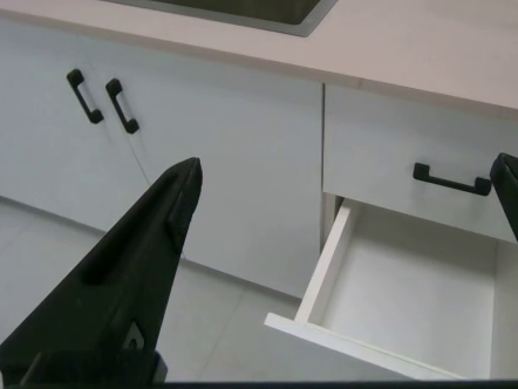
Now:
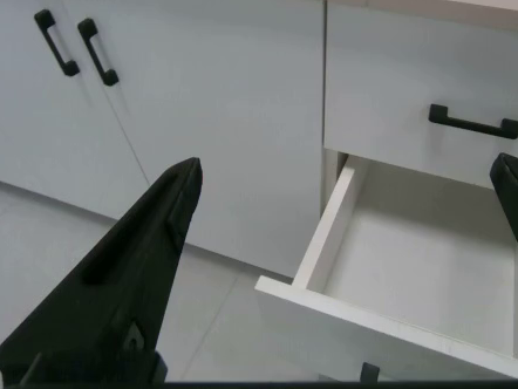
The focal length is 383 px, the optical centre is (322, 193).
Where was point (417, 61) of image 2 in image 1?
[403, 130]
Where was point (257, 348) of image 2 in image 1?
[261, 361]
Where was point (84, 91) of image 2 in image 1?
[107, 134]
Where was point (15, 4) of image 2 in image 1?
[49, 63]
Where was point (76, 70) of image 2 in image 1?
[101, 118]
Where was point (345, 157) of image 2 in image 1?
[341, 199]
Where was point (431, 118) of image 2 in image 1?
[415, 176]
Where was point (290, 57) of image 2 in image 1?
[293, 121]
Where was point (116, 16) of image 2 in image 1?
[140, 79]
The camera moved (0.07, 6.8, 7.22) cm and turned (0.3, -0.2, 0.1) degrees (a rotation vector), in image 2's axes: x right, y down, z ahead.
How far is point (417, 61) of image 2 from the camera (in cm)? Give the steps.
Same point in image 1: (403, 130)
Lens distortion: small
With the camera's turn undone = (403, 130) rotated by (-0.3, 0.2, -0.1) degrees = (404, 132)
Parallax in y = 132 - 61 = 71 px
Pixels from centre = 132 - 193 = -61 px
Depth = (focal length * move down - pixels from centre * move ahead) / parallax = (383 * 6.8 - (-61) * 7.22) / 71 = (2604.4 - (-440.42)) / 71 = 3044.82 / 71 = 42.9 cm
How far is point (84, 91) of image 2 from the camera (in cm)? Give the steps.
Same point in image 1: (107, 134)
Lens distortion: small
With the camera's turn undone = (107, 134) rotated by (-0.3, 0.2, -0.1) degrees = (109, 137)
Parallax in y = 137 - 91 = 46 px
Pixels from centre = 137 - 193 = -56 px
Depth = (focal length * move down - pixels from centre * move ahead) / parallax = (383 * 6.8 - (-56) * 7.22) / 46 = (2604.4 - (-404.32)) / 46 = 3008.72 / 46 = 65.4 cm
